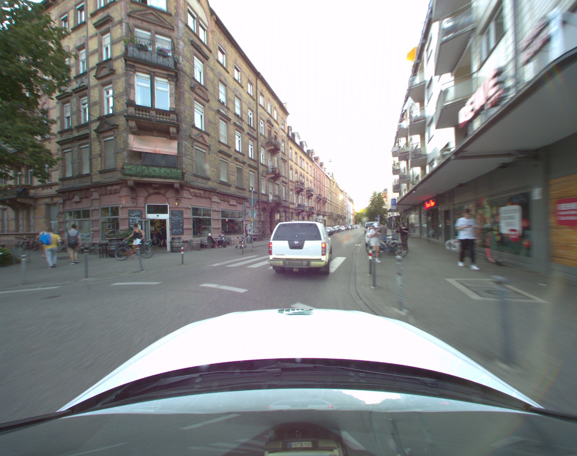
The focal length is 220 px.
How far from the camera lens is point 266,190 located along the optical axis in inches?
1022

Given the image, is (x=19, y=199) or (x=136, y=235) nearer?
(x=136, y=235)

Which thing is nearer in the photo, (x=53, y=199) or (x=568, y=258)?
(x=568, y=258)

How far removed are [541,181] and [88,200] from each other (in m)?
22.8

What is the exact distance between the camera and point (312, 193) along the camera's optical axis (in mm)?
42709

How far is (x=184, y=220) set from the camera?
14564mm

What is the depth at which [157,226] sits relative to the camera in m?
18.8

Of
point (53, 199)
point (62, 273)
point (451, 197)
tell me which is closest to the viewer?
point (62, 273)

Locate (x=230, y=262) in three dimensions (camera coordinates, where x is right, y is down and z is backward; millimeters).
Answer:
(-2817, 1597, -9886)

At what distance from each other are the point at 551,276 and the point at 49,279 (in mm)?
14953

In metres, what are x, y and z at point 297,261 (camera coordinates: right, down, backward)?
(0.13, 0.99, -6.31)

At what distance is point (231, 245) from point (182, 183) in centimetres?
648

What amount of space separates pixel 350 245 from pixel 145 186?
14.8 m

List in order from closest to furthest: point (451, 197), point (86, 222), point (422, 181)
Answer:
point (422, 181) < point (451, 197) < point (86, 222)

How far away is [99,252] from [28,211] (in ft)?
34.7

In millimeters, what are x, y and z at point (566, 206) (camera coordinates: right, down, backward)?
(6566, -488, -5175)

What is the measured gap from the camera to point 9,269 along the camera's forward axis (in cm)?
970

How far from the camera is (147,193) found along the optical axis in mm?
13685

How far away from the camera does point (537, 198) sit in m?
5.94

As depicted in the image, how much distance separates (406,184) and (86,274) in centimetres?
2897

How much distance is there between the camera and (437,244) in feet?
45.7

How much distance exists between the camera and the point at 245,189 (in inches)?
850

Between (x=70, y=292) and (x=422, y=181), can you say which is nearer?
(x=70, y=292)
